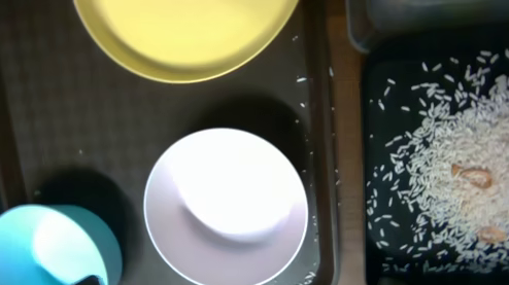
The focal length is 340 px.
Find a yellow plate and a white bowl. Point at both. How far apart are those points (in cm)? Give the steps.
Yellow plate: pixel (180, 41), depth ≈ 26.7 cm
White bowl: pixel (226, 202), depth ≈ 28.1 cm
Difference in the image plane ≈ 13.4 cm
Depth difference = 28.1 - 26.7 = 1.4 cm
Total distance = sqrt(difference in the image plane^2 + depth difference^2) = sqrt(13.4^2 + 1.4^2) = 13.5 cm
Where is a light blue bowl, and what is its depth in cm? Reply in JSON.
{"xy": [49, 245], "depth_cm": 32.3}
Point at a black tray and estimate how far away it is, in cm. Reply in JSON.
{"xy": [87, 121], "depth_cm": 29.6}
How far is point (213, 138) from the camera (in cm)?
24.5
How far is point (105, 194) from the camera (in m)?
0.31
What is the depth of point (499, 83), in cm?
23.4
